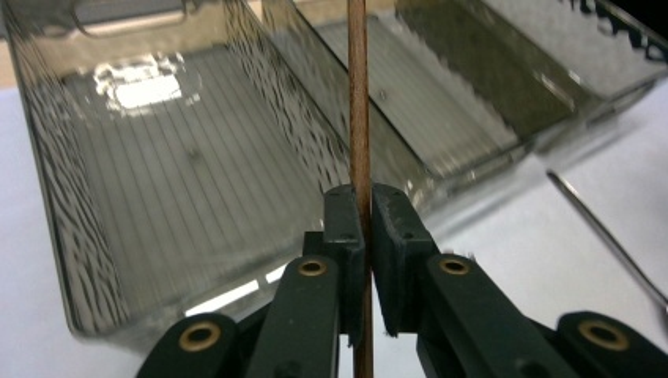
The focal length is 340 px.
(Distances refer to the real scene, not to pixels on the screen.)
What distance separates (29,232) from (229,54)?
0.23m

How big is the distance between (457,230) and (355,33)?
206 mm

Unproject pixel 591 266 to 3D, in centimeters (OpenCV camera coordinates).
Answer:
(21.1, 6.4, 27.8)

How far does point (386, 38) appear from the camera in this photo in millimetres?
401

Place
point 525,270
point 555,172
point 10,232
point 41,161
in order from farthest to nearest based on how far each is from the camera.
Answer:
point 555,172 > point 525,270 > point 10,232 > point 41,161

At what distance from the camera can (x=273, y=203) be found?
10.33 inches

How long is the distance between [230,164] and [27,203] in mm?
139

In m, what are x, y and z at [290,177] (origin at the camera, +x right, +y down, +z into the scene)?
(-0.035, -0.010, 0.277)

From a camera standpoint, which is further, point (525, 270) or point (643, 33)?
point (643, 33)

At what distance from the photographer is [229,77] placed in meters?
0.33

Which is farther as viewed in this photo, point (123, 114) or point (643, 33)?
point (643, 33)

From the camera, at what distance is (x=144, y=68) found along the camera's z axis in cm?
31.7

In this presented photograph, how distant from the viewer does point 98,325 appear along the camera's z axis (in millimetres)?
153

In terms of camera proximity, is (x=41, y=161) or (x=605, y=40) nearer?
(x=41, y=161)

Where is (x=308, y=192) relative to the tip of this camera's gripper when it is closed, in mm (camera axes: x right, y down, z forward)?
(-30, -5, 159)

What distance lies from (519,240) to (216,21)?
0.34 metres

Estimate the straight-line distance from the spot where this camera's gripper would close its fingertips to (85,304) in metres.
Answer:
0.13

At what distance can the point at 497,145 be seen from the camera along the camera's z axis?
0.33m

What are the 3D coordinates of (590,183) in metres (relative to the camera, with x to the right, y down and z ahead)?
(0.248, -0.006, 0.329)

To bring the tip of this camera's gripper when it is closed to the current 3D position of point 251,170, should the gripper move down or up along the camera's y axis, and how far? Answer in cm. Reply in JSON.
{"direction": "up", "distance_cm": 2.2}

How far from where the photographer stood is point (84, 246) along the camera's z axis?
0.18 metres

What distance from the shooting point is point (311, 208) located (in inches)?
10.44

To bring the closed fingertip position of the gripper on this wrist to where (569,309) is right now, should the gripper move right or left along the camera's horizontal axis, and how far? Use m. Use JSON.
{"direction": "right", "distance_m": 0.167}

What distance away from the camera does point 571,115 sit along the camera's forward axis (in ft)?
0.92

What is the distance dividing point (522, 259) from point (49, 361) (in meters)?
0.32

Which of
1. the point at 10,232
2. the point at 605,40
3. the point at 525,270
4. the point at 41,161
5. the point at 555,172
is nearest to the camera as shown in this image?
the point at 41,161

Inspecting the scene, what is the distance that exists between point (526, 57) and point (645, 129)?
20.3 cm
